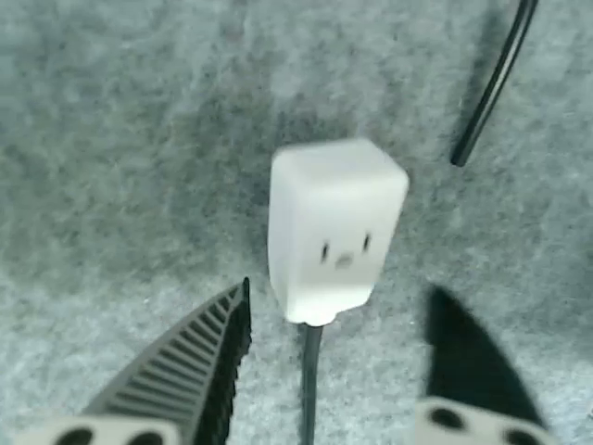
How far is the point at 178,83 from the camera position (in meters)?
0.106

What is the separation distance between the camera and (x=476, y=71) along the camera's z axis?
12.3cm

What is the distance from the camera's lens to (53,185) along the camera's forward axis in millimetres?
110

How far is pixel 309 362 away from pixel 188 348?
0.073m

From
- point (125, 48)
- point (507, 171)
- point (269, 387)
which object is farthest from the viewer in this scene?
point (269, 387)

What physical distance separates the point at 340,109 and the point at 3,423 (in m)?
0.151

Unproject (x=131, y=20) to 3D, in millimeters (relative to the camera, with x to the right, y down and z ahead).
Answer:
(-38, -47, 97)

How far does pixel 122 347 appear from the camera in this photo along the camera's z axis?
0.450ft

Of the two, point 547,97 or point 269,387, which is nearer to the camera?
point 547,97

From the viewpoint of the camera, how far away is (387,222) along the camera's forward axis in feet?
0.352

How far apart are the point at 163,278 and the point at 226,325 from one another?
1.44 inches

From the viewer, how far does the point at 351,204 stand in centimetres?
9.9

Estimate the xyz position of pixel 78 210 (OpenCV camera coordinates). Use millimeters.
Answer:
(-59, -4, 114)

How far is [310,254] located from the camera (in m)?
0.105

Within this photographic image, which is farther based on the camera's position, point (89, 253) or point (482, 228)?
point (482, 228)

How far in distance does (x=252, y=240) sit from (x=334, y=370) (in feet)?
0.229

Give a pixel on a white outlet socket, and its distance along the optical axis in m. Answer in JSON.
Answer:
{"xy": [338, 227], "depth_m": 0.102}

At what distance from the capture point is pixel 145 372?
0.288 ft
